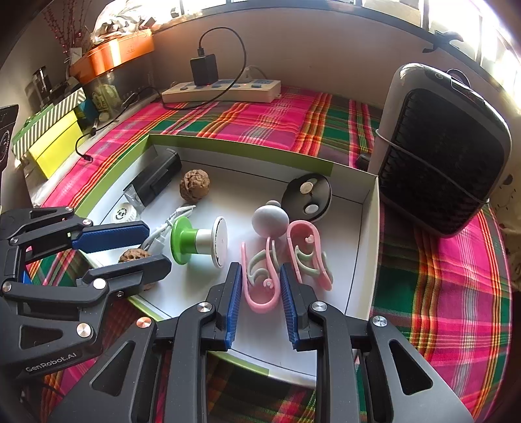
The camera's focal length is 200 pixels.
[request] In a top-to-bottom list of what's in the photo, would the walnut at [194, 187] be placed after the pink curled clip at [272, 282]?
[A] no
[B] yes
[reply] [A]
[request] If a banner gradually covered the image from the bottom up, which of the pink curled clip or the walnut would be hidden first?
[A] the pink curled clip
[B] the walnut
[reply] [A]
